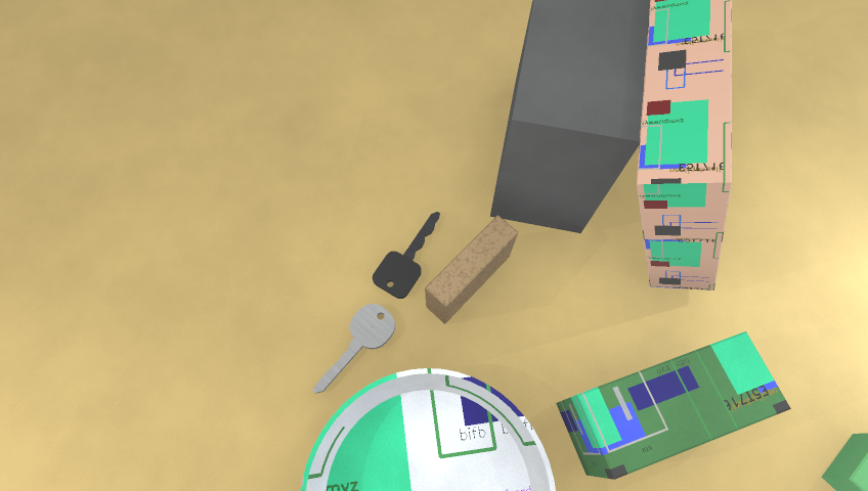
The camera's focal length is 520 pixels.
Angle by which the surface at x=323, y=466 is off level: 66°
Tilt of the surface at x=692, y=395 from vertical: 90°
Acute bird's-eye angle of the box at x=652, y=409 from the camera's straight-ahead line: 71°
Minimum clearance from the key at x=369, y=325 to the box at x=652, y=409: 0.09 m
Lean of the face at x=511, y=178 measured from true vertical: 0°
